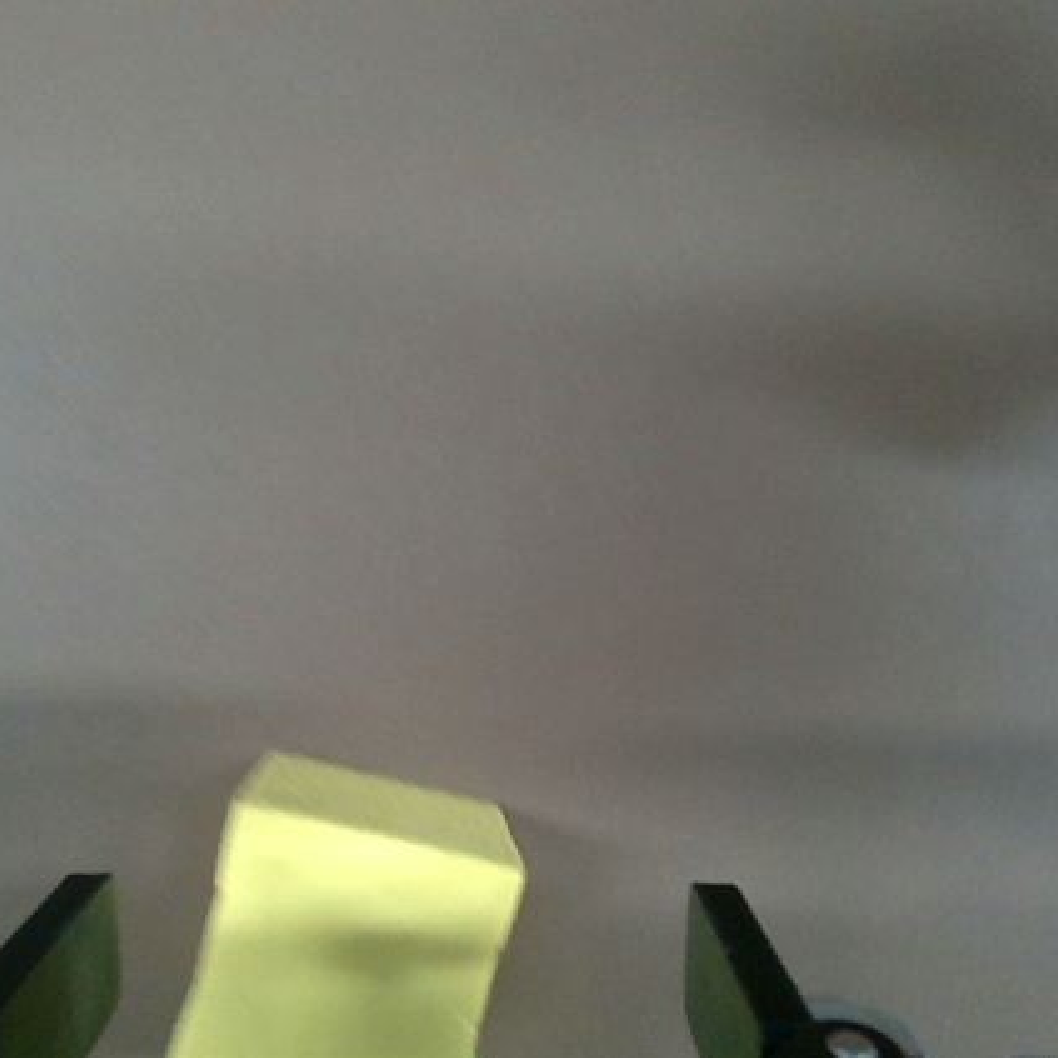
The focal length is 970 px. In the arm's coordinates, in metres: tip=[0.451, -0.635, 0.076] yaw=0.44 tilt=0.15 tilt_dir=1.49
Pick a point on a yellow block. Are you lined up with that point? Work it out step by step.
Yellow block: pixel (366, 904)
Where the gripper would land: (403, 890)
Gap right in the picture ≈ -0.007 m
Gap up in the picture ≈ -0.002 m
Picture right, in the arm's axes = (cos(yaw), sin(yaw)) = (cos(0.44), sin(0.44)) = (0.905, 0.426)
Picture up, in the arm's axes = (-sin(yaw), cos(yaw)) = (-0.426, 0.905)
Move = gap right · picture right + gap up · picture up = -0.007 · (0.905, 0.426) + (-0.002) · (-0.426, 0.905) = (-0.005, -0.005) m
New position = tip + move = (0.451, -0.635) + (-0.005, -0.005) = (0.446, -0.640) m
Length of the move = √((-0.005)² + (-0.005)²) = 0.007 m
Lined up (within 0.02 m)? 0.007 < 0.02, so yes
